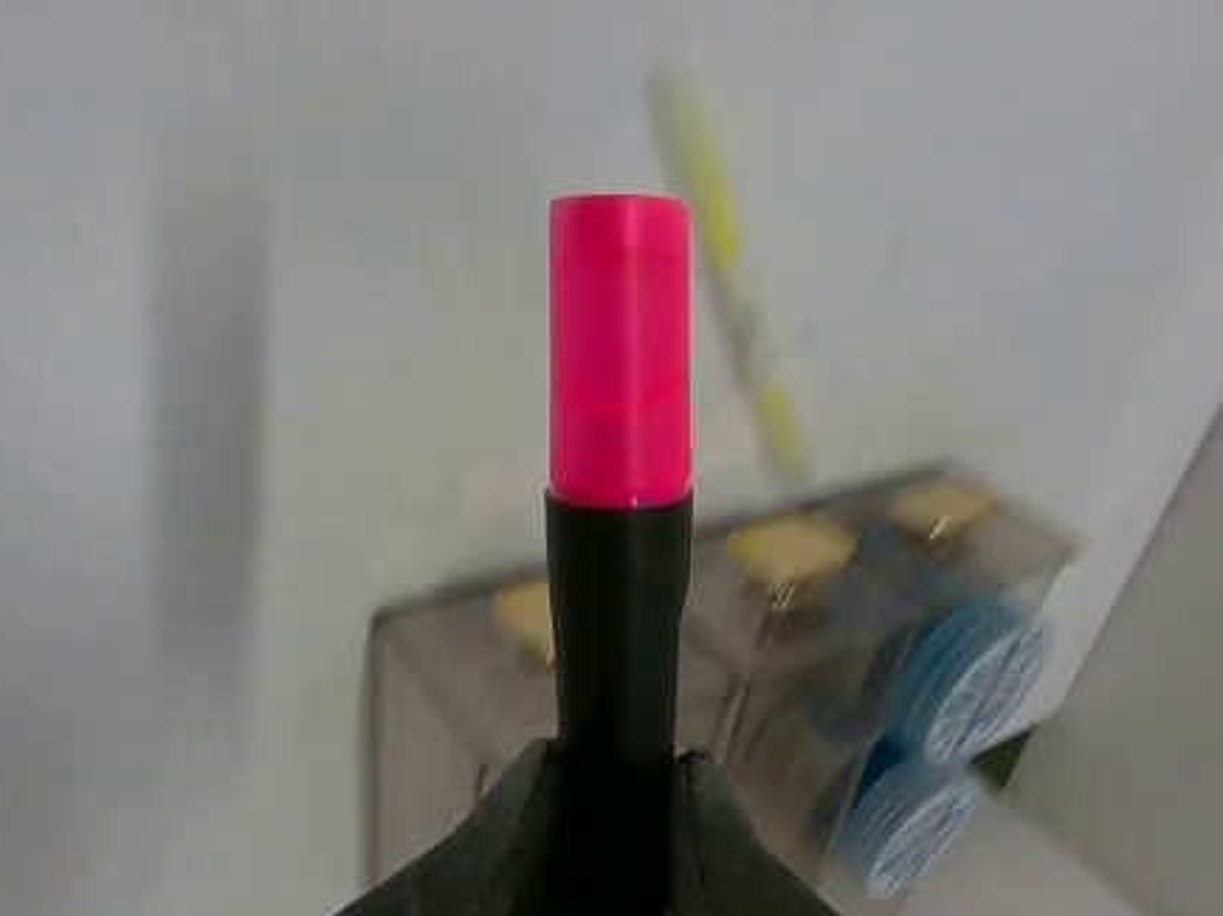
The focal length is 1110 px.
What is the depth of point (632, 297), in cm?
10.8
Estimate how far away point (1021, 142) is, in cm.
34.4
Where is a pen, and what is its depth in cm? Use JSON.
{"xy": [621, 263], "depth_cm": 10.7}
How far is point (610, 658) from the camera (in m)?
0.123
